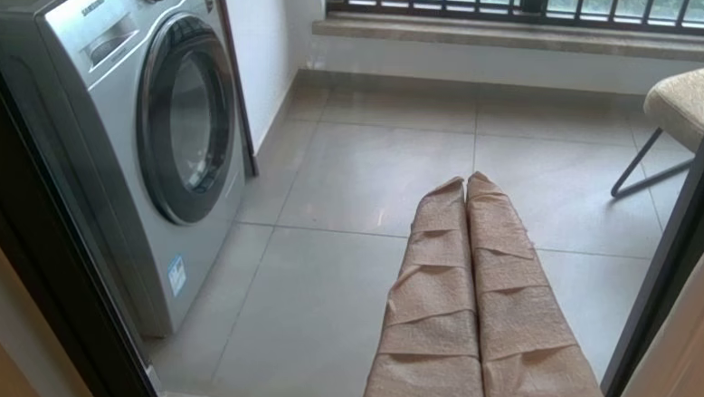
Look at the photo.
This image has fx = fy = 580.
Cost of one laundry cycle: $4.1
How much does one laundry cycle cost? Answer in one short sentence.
One laundry cycle costs $4.1.
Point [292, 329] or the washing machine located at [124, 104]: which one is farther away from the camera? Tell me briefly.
Point [292, 329].
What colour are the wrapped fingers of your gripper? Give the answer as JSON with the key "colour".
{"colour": "brown"}
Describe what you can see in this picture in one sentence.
Two wrapped gripper fingers point into a tiled space with a front-loading washing machine on the left, part of a seat on the right and a railing behind a ledge at the back.
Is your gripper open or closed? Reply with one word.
Closed
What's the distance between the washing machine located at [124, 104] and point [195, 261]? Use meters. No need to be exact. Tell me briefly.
Estimated: 0.5 m.
